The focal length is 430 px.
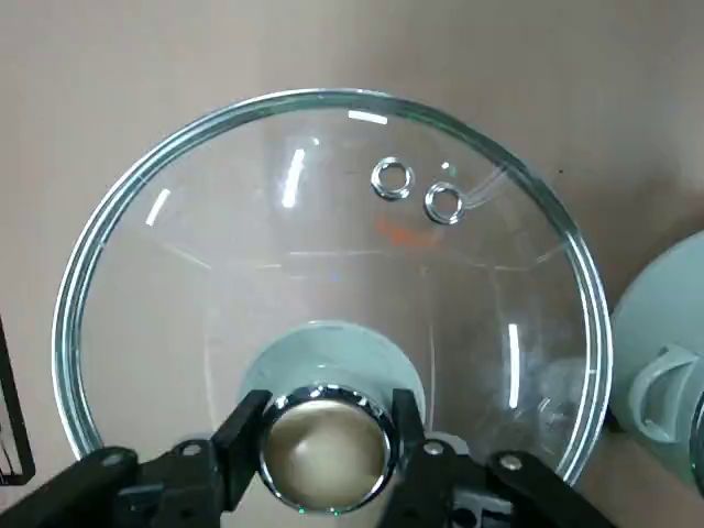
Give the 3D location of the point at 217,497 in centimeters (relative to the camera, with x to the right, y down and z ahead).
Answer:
(-2.7, 4.5, 8.4)

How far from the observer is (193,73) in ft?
1.18

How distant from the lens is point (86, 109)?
366 millimetres

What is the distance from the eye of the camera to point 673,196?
15.28 inches

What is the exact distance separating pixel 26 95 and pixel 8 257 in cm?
15.1

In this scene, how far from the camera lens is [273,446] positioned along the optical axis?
12.2 centimetres

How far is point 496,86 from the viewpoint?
0.36 metres

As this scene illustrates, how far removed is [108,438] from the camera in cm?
19.5

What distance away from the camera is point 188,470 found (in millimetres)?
96

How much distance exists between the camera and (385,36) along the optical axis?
352 mm

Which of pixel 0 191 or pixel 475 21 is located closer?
pixel 475 21

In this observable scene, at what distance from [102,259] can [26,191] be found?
285mm

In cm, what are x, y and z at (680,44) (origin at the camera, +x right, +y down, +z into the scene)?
(27.3, -18.9, 35.5)

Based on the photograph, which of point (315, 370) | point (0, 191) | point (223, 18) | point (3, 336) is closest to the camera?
point (315, 370)

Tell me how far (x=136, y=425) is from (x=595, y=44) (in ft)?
1.61

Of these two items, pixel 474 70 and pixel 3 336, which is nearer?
pixel 474 70

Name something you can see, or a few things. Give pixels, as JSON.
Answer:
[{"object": "glass lid", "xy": [331, 220]}]

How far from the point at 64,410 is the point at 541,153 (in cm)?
38.8
